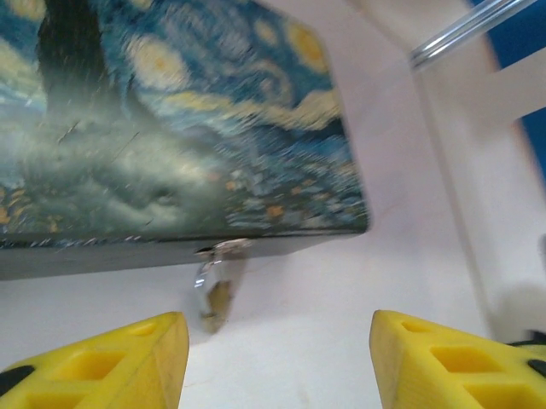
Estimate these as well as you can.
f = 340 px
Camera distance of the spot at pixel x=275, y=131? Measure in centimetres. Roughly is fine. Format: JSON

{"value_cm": 21}

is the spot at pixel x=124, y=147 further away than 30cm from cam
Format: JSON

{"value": false}

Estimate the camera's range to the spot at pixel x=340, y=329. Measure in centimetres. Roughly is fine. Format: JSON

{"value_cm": 32}

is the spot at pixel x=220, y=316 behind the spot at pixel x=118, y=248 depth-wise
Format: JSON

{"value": true}

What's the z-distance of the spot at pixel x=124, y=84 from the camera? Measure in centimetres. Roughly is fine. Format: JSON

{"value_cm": 15}

